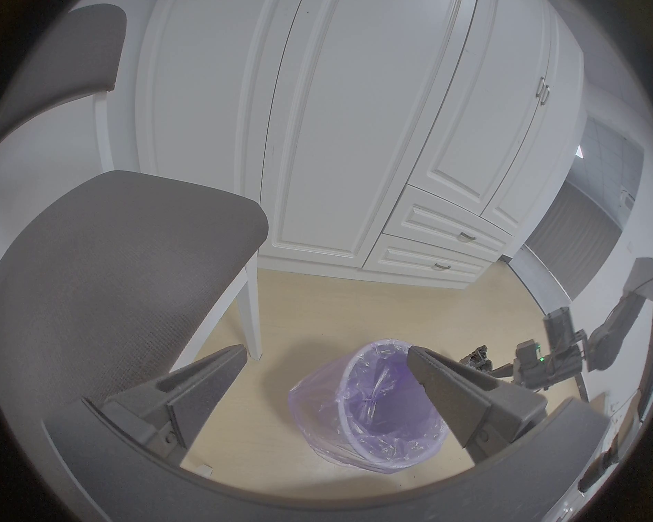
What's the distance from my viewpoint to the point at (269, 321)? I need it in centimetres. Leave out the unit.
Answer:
53.8
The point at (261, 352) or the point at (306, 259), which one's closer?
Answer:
point at (261, 352)
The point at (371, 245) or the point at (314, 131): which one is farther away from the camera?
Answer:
point at (371, 245)
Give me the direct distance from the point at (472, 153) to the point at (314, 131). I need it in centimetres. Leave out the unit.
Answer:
48.3
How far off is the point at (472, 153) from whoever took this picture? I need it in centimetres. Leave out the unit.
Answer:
40.3
